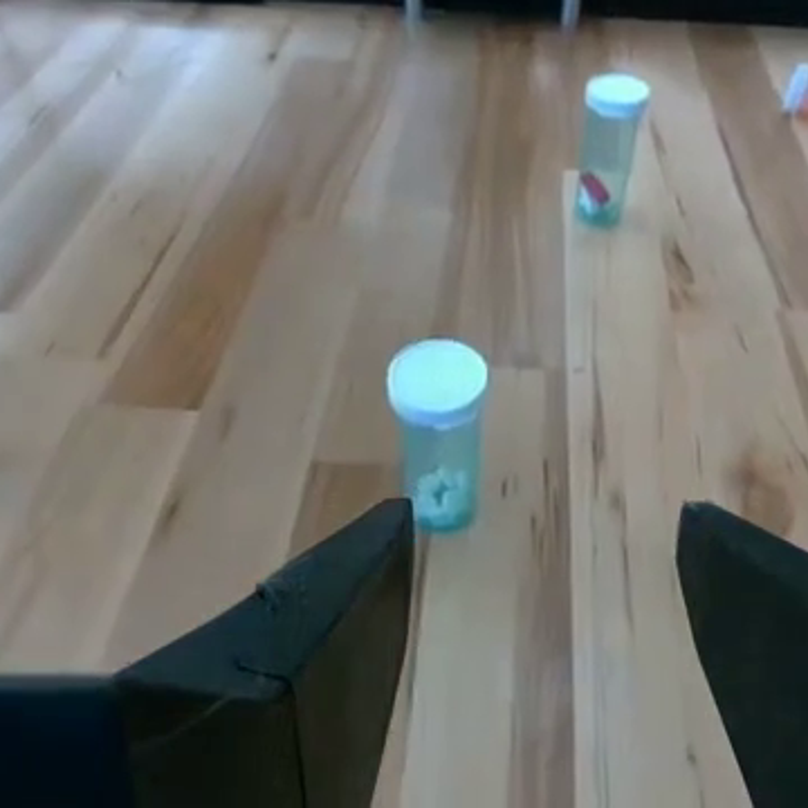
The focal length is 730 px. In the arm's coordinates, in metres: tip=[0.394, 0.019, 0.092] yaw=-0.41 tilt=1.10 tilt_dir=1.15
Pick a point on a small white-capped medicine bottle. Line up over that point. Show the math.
Small white-capped medicine bottle: pixel (616, 93)
Where the gripper would land: (526, 765)
Error right in the picture ≈ 0.041 m
Error up in the picture ≈ 0.238 m
Picture right, in the arm's axes = (cos(yaw), sin(yaw)) = (cos(-0.41), sin(-0.41)) = (0.917, -0.399)
Picture up, in the arm's axes = (-sin(yaw), cos(yaw)) = (0.399, 0.917)
Move = error right * picture right + error up * picture up = 0.041 * (0.917, -0.399) + 0.238 * (0.399, 0.917) = (0.133, 0.202) m
New position = tip + move = (0.394, 0.019) + (0.133, 0.202) = (0.527, 0.221) m
Length of the move = sqrt(0.133^2 + 0.202^2) = 0.242 m
Lined up before moving (within 0.02 m)? 0.242 >= 0.02, so no
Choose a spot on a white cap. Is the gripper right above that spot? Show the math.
White cap: pixel (436, 380)
Where the gripper would land: (526, 765)
Error right in the picture ≈ -0.025 m
Error up in the picture ≈ 0.074 m
Picture right, in the arm's axes = (cos(yaw), sin(yaw)) = (cos(-0.41), sin(-0.41)) = (0.917, -0.399)
Picture up, in the arm's axes = (-sin(yaw), cos(yaw)) = (0.399, 0.917)
Move = error right * picture right + error up * picture up = -0.025 * (0.917, -0.399) + 0.074 * (0.399, 0.917) = (0.007, 0.078) m
New position = tip + move = (0.394, 0.019) + (0.007, 0.078) = (0.401, 0.097) m
Length of the move = sqrt(0.007^2 + 0.078^2) = 0.078 m
Lined up (within 0.02 m)? 0.078 >= 0.02, so no
